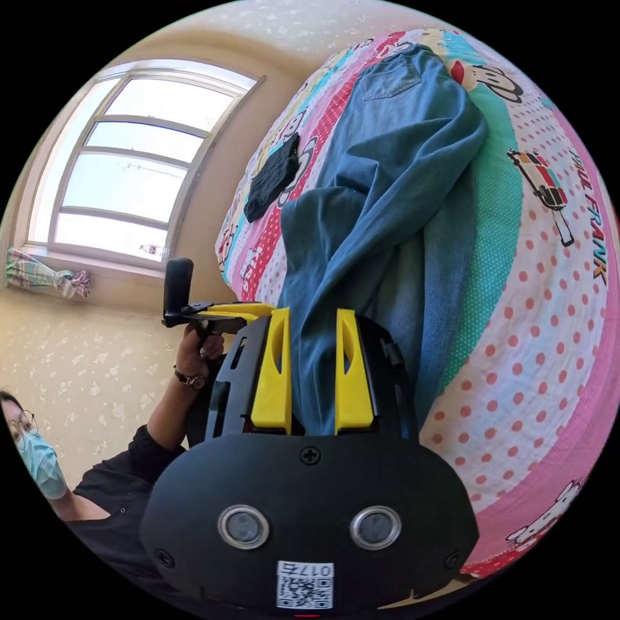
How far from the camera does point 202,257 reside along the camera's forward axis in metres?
1.142

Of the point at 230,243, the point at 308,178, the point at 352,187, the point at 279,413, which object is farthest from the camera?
the point at 230,243

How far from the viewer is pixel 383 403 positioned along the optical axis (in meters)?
0.064

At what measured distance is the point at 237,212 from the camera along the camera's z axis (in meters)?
0.614

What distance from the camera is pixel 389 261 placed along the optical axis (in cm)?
13.2

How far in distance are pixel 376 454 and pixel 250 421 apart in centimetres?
4.7

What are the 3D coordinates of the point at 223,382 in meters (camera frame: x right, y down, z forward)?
(-0.039, 0.030, 0.073)

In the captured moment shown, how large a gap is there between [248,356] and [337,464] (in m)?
0.062

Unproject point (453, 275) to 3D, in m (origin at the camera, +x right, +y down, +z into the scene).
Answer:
(0.098, -0.028, 0.099)

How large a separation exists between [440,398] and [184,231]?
1.488m

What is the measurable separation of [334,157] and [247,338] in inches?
10.55

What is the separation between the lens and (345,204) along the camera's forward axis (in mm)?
148

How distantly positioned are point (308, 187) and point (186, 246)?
122.1 cm

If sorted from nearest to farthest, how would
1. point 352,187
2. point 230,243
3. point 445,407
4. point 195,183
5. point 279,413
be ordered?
1. point 279,413
2. point 445,407
3. point 352,187
4. point 230,243
5. point 195,183

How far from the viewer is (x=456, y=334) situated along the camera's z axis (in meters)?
0.103

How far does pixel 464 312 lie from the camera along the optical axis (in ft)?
0.331

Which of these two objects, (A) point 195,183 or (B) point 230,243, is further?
(A) point 195,183

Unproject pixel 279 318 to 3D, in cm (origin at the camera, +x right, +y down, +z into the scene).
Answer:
(-1.9, 0.1, 10.7)

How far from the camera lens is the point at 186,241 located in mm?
1043

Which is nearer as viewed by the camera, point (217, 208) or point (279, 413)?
point (279, 413)

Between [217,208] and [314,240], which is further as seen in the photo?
[217,208]

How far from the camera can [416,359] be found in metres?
0.112

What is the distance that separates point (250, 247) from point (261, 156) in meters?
0.529
